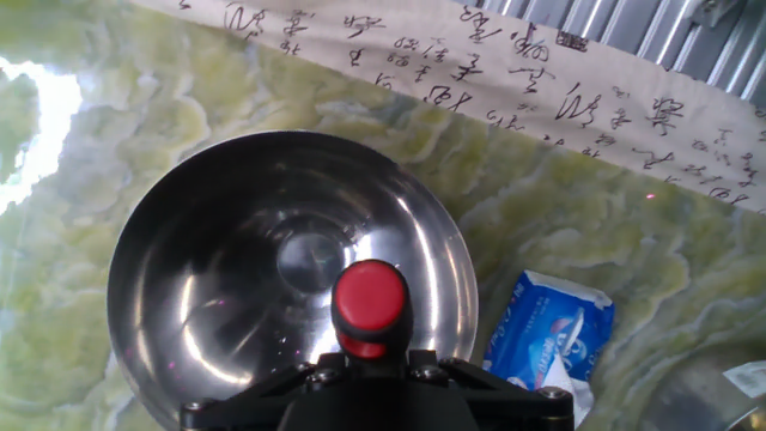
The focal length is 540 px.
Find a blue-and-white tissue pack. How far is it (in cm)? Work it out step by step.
Pixel: (552, 334)
Opposite edges: (502, 317), (596, 361)
Apparent span = sqrt((596 - 502)**2 + (361 - 317)**2) = 104 px
True span ~ 10.8 cm
Distance = focal length * true span / apparent span = 540 * 10.8 / 104 = 56.1 cm
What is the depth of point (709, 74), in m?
0.53
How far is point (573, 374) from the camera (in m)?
0.54
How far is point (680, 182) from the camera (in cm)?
54.7
